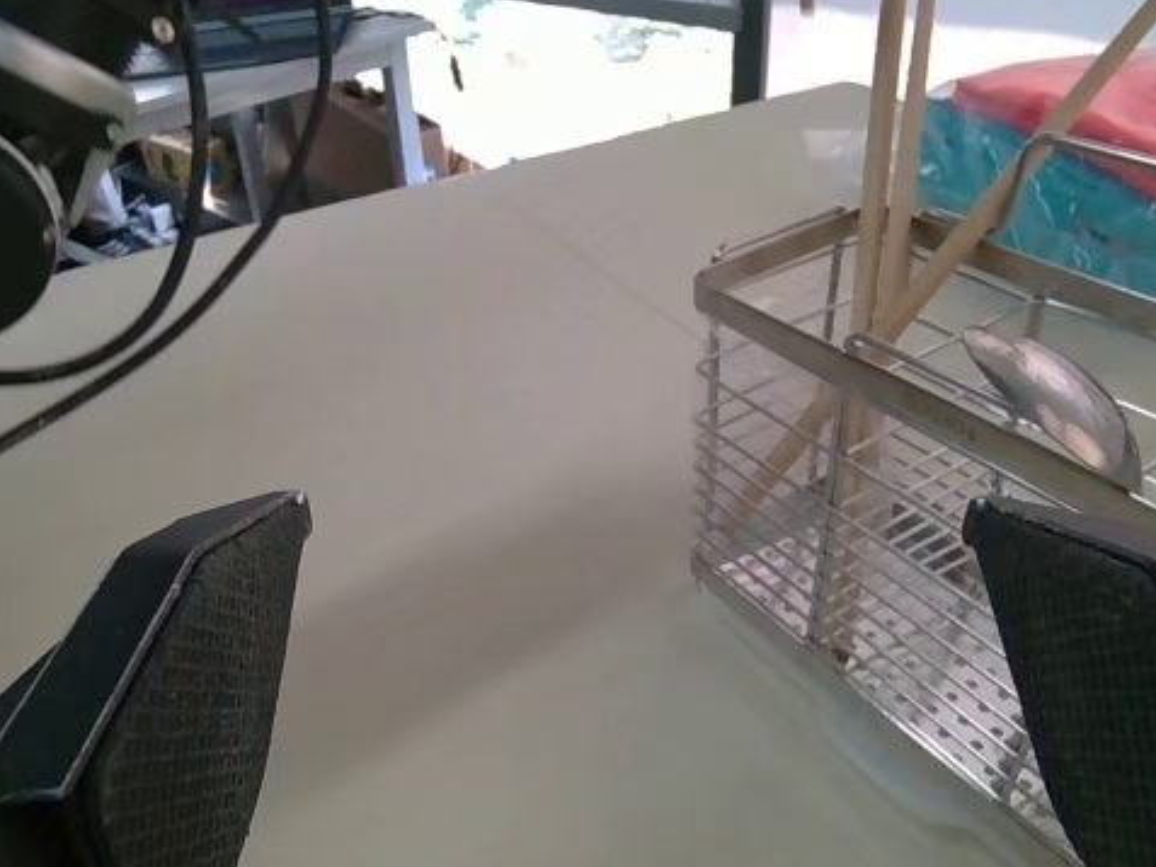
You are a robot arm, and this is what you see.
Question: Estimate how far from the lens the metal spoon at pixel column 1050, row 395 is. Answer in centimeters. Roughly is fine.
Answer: 20

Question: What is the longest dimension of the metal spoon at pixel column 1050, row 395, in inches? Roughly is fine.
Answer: 2

